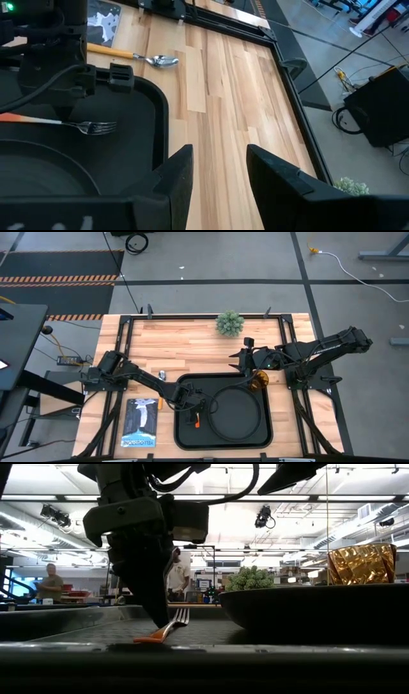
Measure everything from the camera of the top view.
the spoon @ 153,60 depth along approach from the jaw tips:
0.39 meters.
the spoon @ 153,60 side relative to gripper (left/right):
Left.
